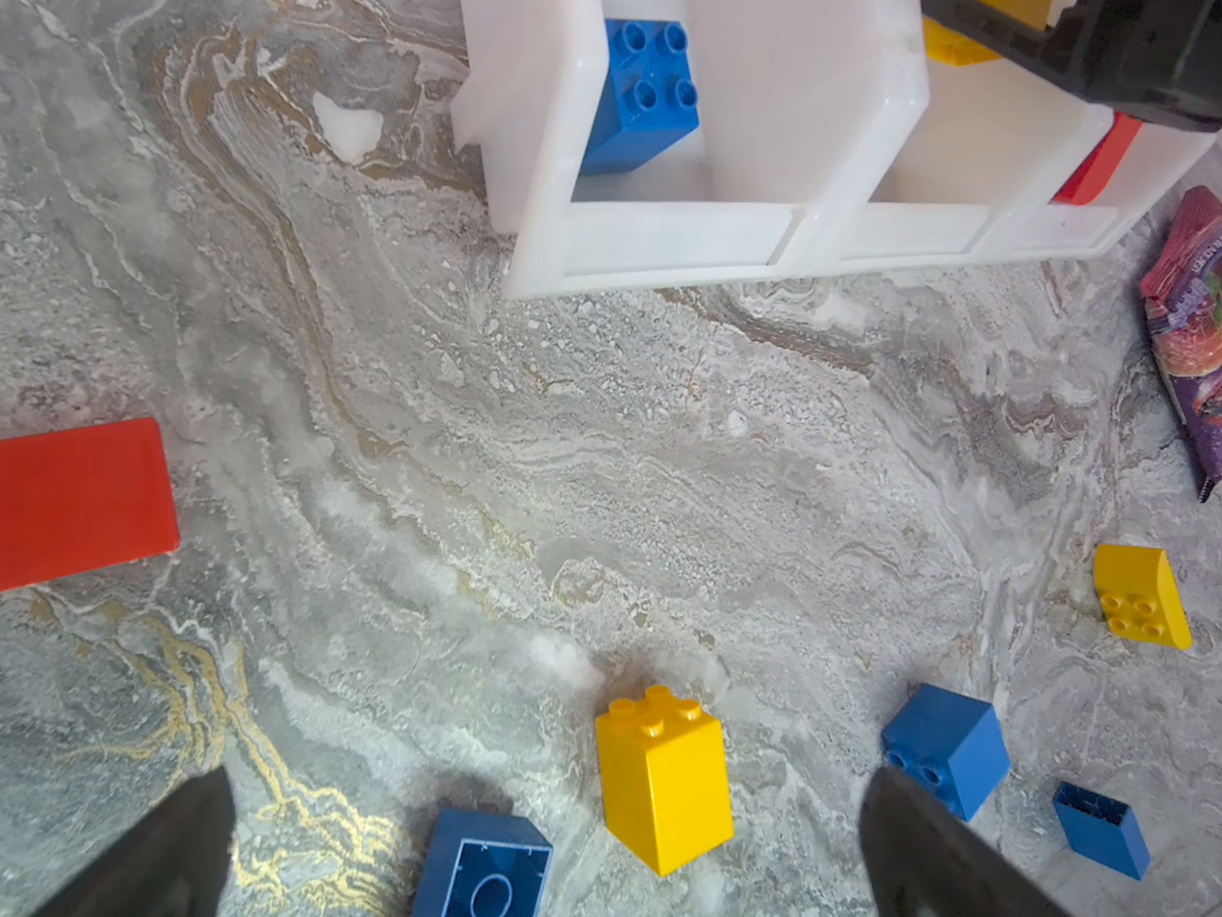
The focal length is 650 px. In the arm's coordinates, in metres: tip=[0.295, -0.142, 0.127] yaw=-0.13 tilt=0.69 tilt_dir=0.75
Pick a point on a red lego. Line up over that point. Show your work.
Red lego: at (62, 503)
Spot straight below the gripper: (359, 632)
Error right in the picture ≈ -0.073 m
Error up in the picture ≈ 0.039 m
Picture right, in the arm's axes = (cos(yaw), sin(yaw)) = (cos(-0.13), sin(-0.13)) = (0.992, -0.130)
Picture up, in the arm's axes = (-sin(yaw), cos(yaw)) = (0.130, 0.992)
Move = error right * picture right + error up * picture up = -0.073 * (0.992, -0.130) + 0.039 * (0.130, 0.992) = (-0.067, 0.048) m
Target = tip + move = (0.295, -0.142) + (-0.067, 0.048) = (0.228, -0.094) m
Length of the move = sqrt((-0.067)^2 + 0.048^2) = 0.082 m
Lined up already (within 0.02 m)? 0.082 >= 0.02, so no
